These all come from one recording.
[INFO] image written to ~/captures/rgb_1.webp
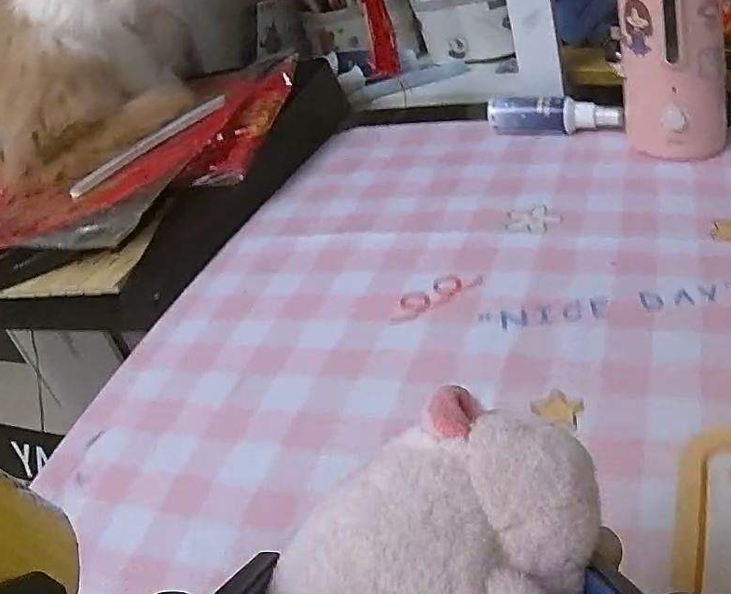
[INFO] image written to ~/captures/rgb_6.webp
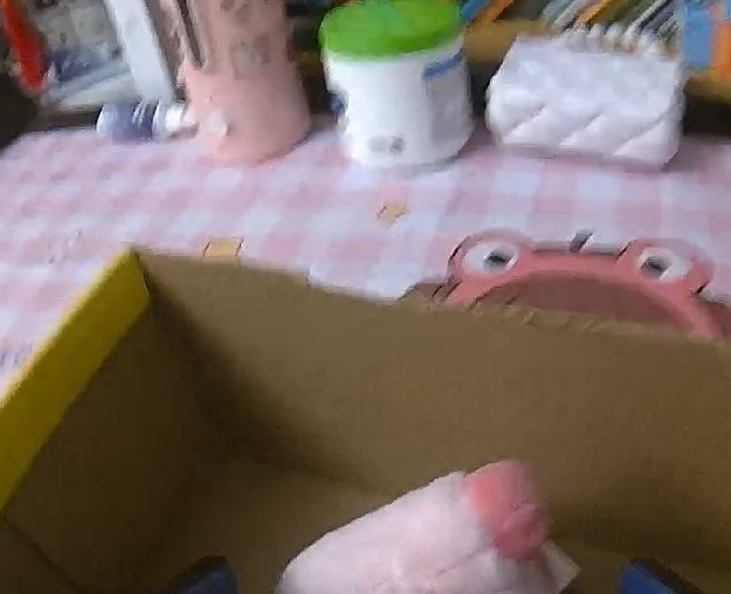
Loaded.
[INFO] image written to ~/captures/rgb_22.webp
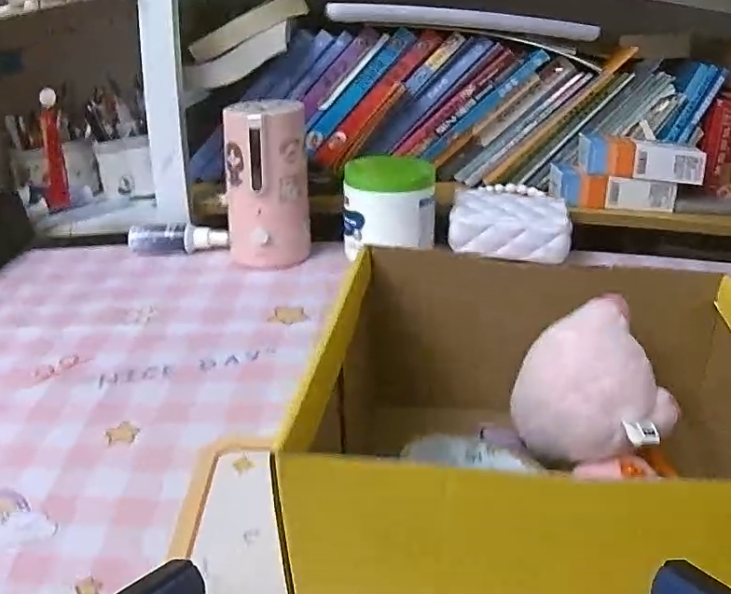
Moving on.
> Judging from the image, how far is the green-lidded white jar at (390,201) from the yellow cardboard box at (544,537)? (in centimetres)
46.4 centimeters
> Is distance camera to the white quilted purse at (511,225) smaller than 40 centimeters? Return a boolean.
False
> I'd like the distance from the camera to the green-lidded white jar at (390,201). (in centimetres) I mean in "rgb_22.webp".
67.4 centimeters
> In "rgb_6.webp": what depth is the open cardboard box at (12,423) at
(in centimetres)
19.6 centimeters
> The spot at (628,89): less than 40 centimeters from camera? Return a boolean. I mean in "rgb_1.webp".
False
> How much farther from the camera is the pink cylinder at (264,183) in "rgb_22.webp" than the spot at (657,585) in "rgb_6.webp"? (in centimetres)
58.0 centimeters
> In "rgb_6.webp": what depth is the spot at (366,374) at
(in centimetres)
22.4 centimeters
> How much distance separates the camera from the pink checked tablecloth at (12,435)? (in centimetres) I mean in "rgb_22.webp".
46.4 centimeters
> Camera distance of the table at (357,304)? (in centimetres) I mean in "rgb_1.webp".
45.4 centimeters
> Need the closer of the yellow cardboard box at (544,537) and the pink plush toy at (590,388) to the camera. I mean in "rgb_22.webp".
The yellow cardboard box
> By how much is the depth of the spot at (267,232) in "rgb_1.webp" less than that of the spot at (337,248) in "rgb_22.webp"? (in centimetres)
20.0 centimeters
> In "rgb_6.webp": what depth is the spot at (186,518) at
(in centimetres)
28.2 centimeters
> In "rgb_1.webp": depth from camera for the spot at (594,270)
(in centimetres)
42.3 centimeters
